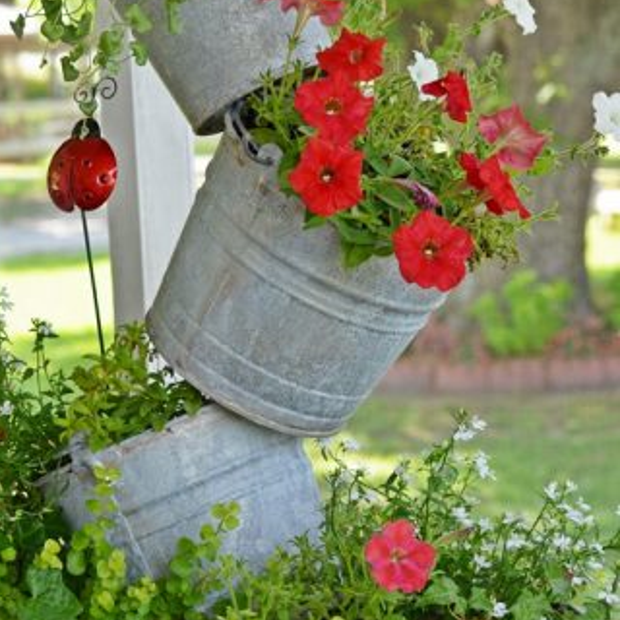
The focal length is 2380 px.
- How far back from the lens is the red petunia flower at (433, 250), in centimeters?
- 216.2 cm.
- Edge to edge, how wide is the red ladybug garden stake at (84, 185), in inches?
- 2.7 in.
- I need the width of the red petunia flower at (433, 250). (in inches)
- 2.9 in.
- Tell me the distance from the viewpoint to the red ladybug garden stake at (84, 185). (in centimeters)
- 248.4 cm.
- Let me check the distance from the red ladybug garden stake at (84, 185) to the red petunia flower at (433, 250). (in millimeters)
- 475 mm.
